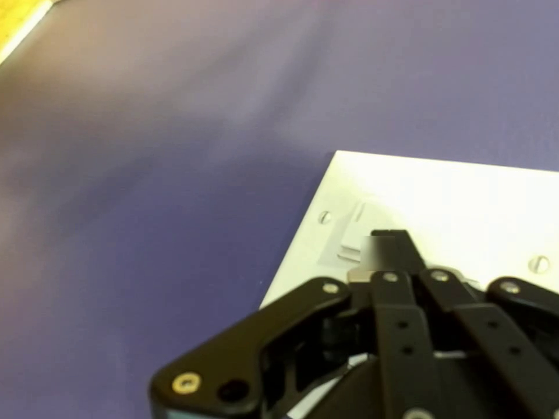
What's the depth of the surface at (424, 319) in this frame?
9.7 cm or so.

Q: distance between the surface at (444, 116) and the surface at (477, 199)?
roughly 5.2 cm

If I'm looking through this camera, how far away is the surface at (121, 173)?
I'd say 36.3 cm.

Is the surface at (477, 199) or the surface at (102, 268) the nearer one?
The surface at (477, 199), I think.

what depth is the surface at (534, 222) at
The camera is 15.2 cm from the surface at (534, 222).

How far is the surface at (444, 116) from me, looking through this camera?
I'd say 20.1 cm.

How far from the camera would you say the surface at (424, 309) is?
11.5 cm from the camera.

